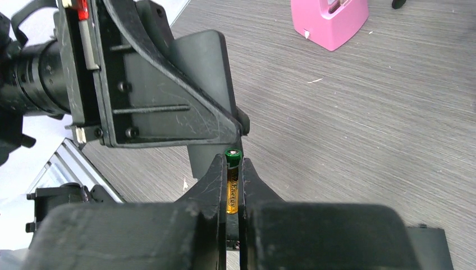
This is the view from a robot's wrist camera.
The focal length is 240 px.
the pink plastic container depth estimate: 37.8 centimeters
